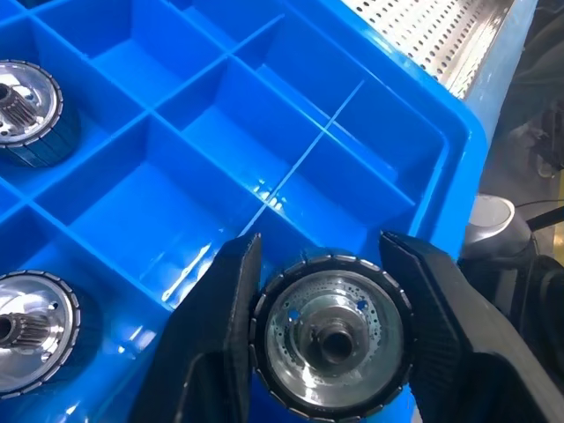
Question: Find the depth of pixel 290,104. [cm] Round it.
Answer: 17

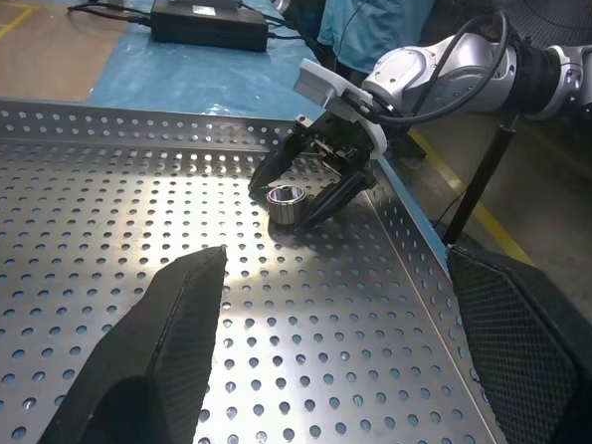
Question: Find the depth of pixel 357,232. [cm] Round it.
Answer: 35

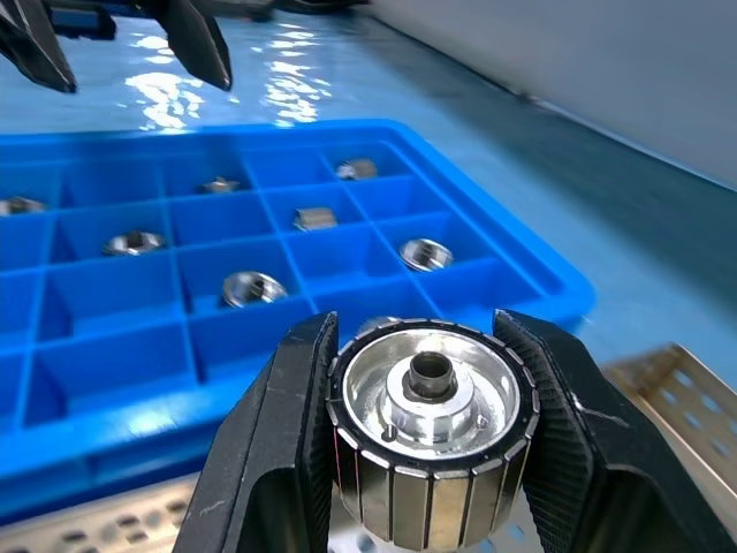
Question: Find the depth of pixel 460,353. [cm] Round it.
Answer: 8

